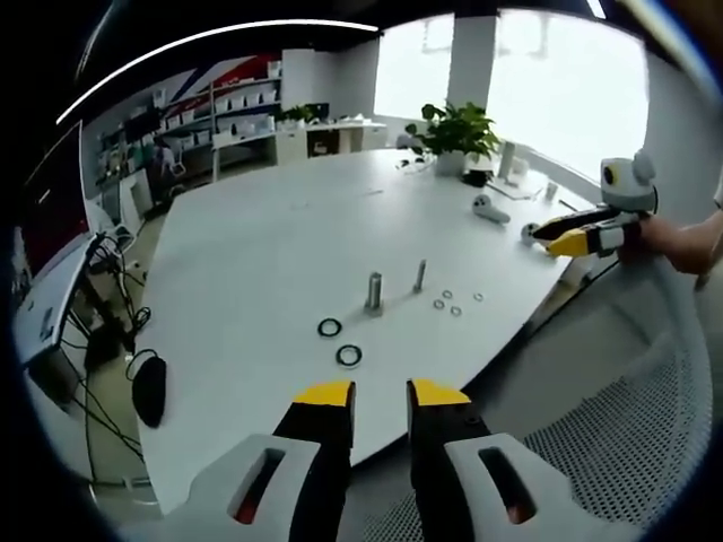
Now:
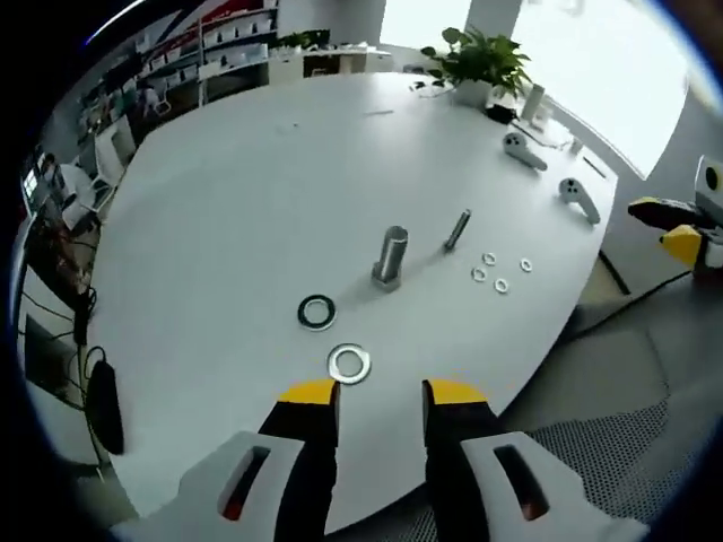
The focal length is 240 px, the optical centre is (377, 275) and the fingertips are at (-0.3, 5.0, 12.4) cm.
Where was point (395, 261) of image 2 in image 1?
[377, 295]
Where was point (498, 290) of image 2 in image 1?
[454, 314]
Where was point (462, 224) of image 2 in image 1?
[421, 271]
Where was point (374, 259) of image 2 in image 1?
[366, 296]
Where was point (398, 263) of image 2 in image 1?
[378, 296]
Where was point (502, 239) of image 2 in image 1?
[460, 280]
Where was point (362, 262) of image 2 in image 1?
[358, 299]
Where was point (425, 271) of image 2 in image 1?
[401, 304]
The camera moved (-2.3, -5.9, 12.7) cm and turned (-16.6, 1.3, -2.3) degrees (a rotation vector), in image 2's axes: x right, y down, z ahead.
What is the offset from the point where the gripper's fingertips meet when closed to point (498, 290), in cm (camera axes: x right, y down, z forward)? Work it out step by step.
In image 1: (454, 314)
Lens distortion: too large to triangulate
Estimated depth ≈ 25.0 cm
Right of the camera ≈ 13.9 cm
Down from the camera ≈ 1.7 cm
Offset = (right, down, depth) - fingertips = (13.9, 1.7, 25.0) - (-0.3, 5.0, 12.4) = (14.2, -3.3, 12.6) cm
Would closing now pinch that exact spot? no
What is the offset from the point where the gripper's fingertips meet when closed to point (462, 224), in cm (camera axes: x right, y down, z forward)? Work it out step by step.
In image 1: (421, 271)
Lens distortion: too large to triangulate
Estimated depth ≈ 23.2 cm
Right of the camera ≈ 8.8 cm
Down from the camera ≈ -5.3 cm
Offset = (right, down, depth) - fingertips = (8.8, -5.3, 23.2) - (-0.3, 5.0, 12.4) = (9.1, -10.3, 10.8) cm
Would closing now pinch that exact spot? no
